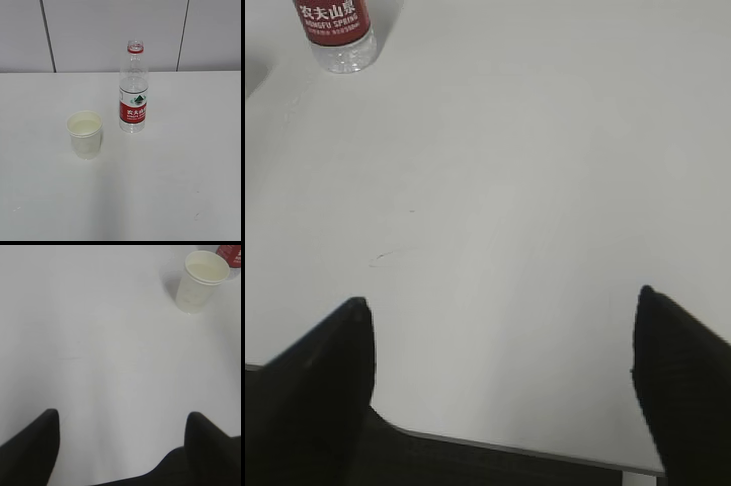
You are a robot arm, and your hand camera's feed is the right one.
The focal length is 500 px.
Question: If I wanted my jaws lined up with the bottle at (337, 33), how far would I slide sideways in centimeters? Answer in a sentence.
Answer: The lateral shift required before the jaws line up with the bottle at (337, 33) is 15.0 cm to the left.

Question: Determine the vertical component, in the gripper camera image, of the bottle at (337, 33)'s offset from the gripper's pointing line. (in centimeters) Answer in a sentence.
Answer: The vertical component of the bottle at (337, 33)'s offset from the gripper axis, in the wrist image, is 4.2 cm up.

